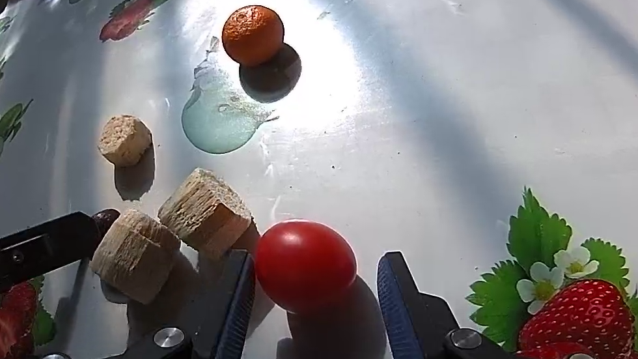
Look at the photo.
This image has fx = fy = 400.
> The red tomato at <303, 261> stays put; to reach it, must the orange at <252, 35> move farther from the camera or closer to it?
closer
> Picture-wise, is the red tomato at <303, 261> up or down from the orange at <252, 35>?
down
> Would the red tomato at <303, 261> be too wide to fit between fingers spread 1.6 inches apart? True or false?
false
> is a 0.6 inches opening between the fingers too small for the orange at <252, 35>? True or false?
true
